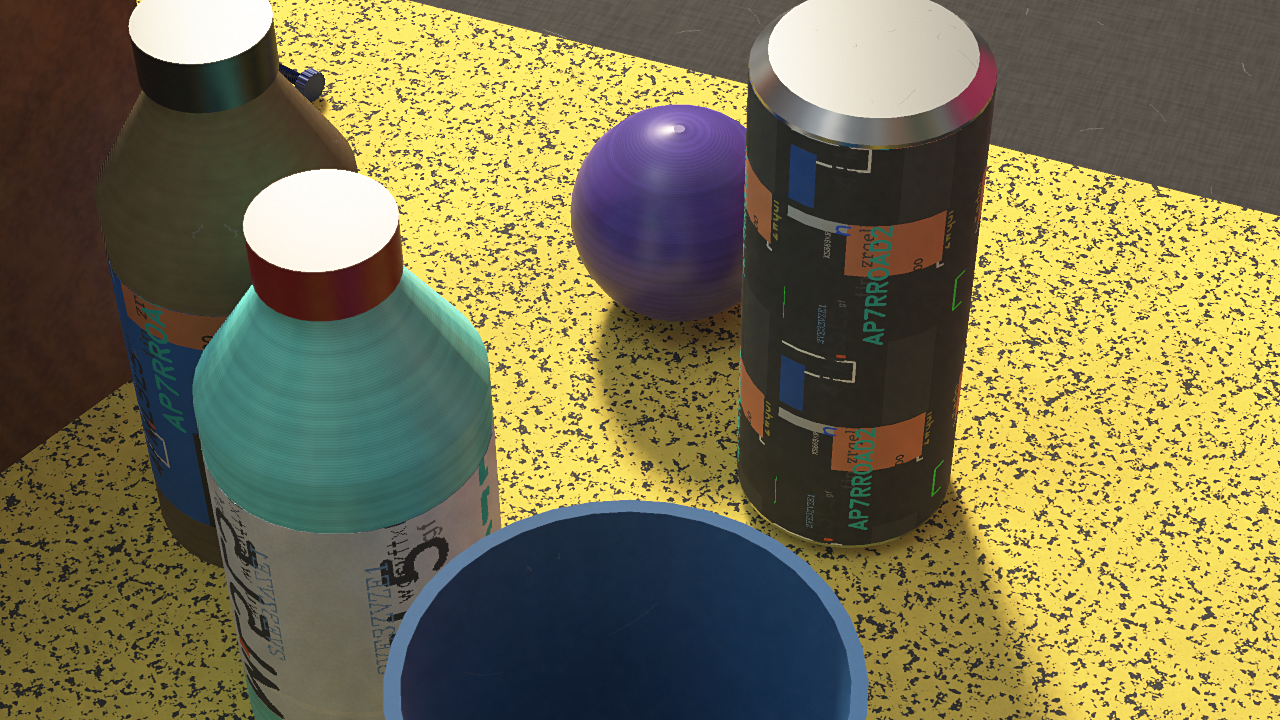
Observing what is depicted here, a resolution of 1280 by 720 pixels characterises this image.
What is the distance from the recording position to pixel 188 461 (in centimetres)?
58.1

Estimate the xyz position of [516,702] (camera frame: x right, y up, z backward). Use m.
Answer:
(-0.024, -0.067, -0.488)

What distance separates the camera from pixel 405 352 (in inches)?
19.34

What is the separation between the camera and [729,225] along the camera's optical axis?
0.629 m

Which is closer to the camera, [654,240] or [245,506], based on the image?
[245,506]

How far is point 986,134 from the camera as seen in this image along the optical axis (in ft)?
1.746

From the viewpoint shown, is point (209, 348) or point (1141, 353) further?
point (1141, 353)

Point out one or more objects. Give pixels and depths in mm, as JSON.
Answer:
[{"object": "can", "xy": [858, 263], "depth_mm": 538}]

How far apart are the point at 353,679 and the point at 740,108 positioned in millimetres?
259

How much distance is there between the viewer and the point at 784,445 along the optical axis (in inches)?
23.07

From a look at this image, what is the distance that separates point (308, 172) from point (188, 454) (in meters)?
0.112

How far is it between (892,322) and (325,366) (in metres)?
0.134

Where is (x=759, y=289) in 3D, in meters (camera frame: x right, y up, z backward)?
(0.027, 0.016, -0.562)

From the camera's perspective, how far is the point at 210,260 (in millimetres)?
533

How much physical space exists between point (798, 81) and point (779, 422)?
0.094 metres

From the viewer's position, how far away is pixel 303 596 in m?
0.516

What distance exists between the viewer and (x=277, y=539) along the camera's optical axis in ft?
1.659

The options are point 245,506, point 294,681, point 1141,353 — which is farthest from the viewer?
point 1141,353
